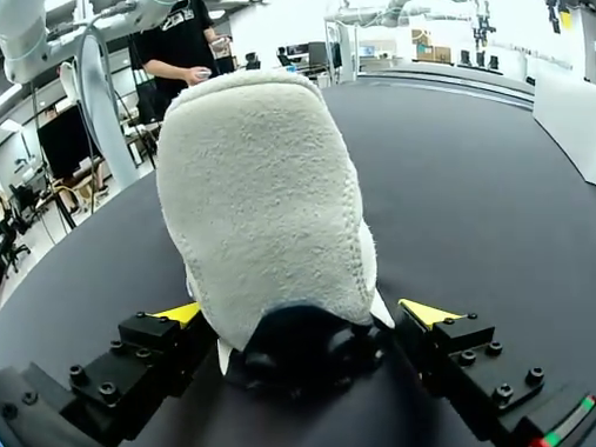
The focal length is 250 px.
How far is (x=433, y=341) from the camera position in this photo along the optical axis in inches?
2.74

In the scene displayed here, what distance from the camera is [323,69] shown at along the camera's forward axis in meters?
1.973

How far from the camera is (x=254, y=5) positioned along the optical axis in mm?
3961

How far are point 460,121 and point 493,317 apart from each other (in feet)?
1.283

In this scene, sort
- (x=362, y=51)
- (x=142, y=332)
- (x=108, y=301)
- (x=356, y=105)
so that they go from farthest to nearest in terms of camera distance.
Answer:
(x=362, y=51) → (x=356, y=105) → (x=108, y=301) → (x=142, y=332)

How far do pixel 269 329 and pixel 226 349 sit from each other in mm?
26

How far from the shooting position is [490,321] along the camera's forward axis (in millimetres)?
100

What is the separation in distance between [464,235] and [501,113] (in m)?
0.498

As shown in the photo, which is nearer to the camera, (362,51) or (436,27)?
(436,27)

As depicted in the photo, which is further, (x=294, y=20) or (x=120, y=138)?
(x=294, y=20)

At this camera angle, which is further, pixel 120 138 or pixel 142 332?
pixel 120 138

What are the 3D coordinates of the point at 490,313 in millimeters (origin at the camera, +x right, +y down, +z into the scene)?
(110, 54, 104)

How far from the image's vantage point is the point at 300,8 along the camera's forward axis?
3.635 m

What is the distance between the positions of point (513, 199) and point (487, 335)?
193 millimetres

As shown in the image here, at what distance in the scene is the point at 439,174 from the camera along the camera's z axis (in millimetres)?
224

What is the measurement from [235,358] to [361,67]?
447.4cm

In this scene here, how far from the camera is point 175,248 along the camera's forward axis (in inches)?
7.89

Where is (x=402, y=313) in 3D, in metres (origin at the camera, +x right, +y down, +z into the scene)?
(0.046, 0.040, 0.097)

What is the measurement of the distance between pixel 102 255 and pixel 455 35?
4.547 m

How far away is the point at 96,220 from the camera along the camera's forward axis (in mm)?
281

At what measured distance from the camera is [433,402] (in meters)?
0.078

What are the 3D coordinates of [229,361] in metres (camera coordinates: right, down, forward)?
(-0.029, 0.058, 0.090)

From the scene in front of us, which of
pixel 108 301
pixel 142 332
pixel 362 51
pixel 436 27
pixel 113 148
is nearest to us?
pixel 142 332
